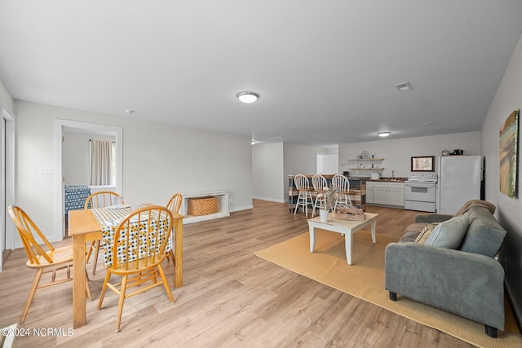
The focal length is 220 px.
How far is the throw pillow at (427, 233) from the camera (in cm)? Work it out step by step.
Edges: (414, 242), (437, 223)
True size ≈ 32.8 cm
Size in pixels = √((437 - 414)² + (242 - 223)²) = 30 px
Distance from the camera = focal length × true size / size in pixels = 220 × 32.8 / 30 = 240.5 cm
